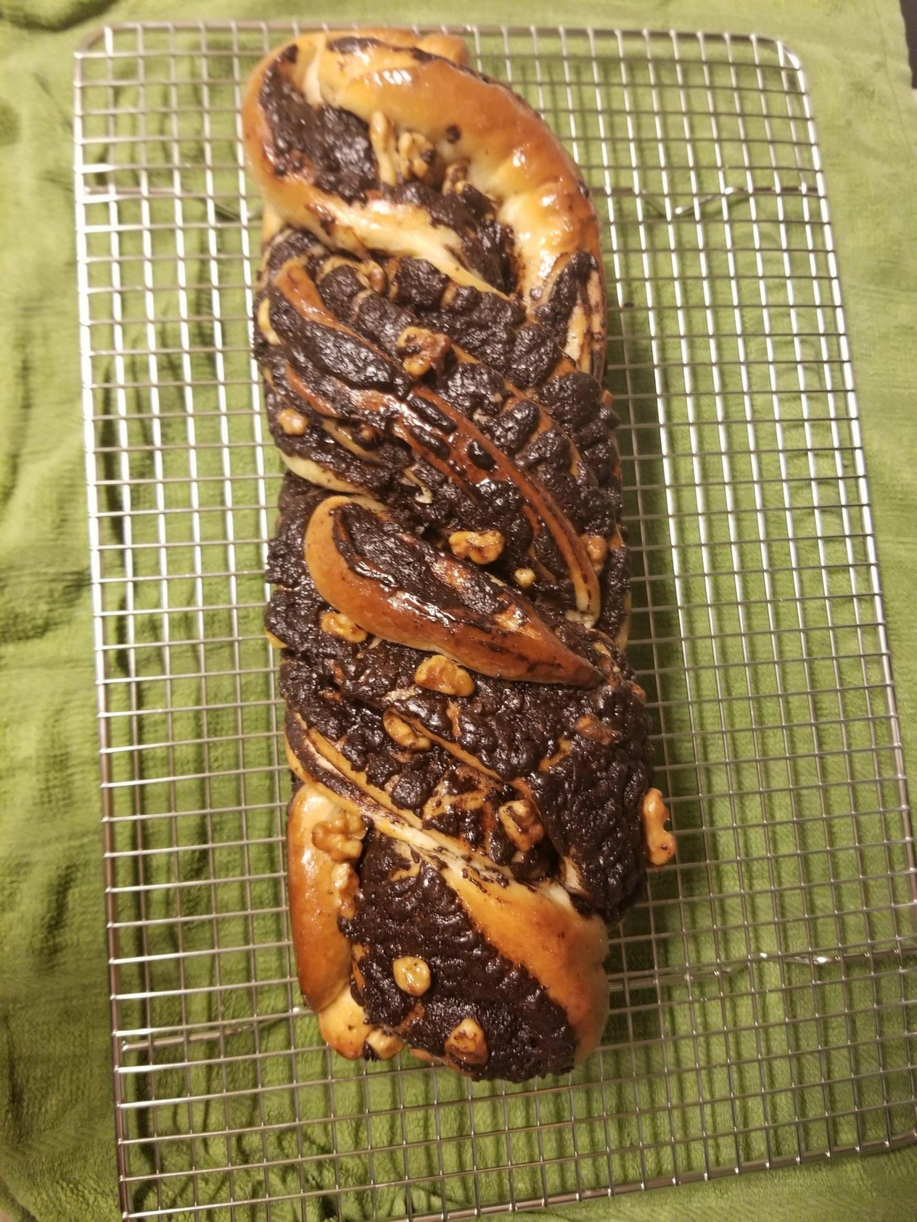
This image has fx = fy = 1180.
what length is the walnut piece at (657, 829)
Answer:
I'd guess 22 mm.
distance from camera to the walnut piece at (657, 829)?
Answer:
Around 344 mm.
